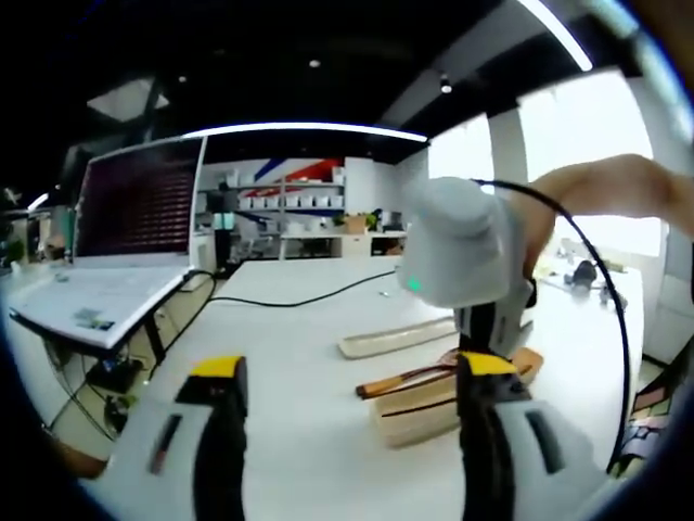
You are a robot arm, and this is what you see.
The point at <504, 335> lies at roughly 0.14m from the camera.
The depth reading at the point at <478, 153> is 2.89m.
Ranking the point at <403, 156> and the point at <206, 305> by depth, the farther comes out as the point at <403, 156>.
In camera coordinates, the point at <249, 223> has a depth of 4.56m.
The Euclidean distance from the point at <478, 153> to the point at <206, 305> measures 3.78m.
